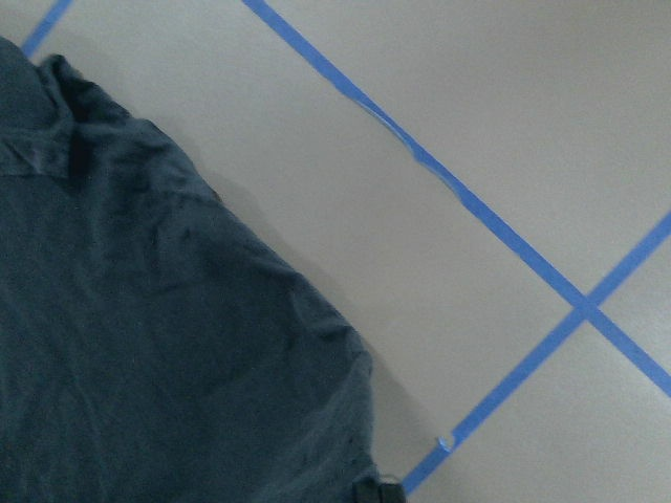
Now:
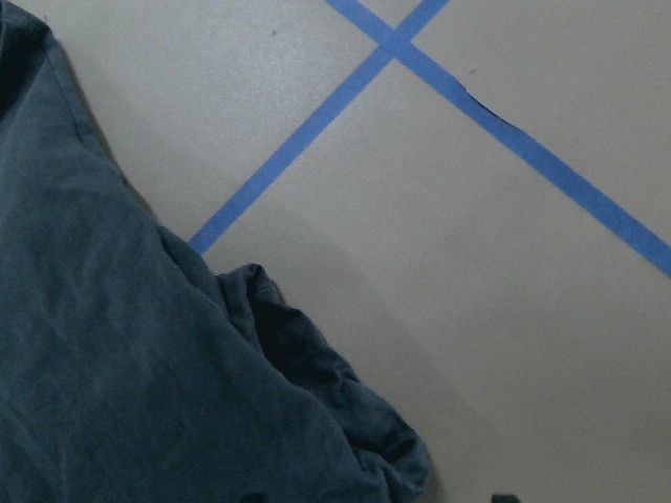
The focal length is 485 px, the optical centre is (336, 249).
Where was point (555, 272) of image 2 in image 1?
[244, 59]
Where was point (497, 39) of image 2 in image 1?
out of view
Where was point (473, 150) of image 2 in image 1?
out of view
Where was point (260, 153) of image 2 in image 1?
out of view
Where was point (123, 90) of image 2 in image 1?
out of view
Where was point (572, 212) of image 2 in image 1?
[255, 20]
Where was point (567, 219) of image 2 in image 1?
[252, 25]
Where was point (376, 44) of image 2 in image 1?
out of view
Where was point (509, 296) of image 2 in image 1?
[218, 74]
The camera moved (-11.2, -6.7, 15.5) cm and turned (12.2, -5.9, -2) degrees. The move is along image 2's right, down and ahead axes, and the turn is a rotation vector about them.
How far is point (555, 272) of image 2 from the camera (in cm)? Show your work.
In image 1: (244, 59)
Lens distortion: small
Without the rotation = (244, 59) rotated by (-12.2, 5.9, 2) degrees = (303, 170)
Shift in x = 303 - 555 = -252 px
Pixels from centre = 303 - 336 = -33 px
Depth = (focal length * move right - pixels from centre * move ahead) / shift = (485 * (-11.2) - (-33) * 15.5) / (-252) = (-5432 - (-511.5)) / (-252) = -4920.5 / (-252) = 19.5 cm
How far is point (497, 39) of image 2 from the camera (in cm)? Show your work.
In image 1: out of view, so can't triangulate
Estimated depth: about 21.9 cm
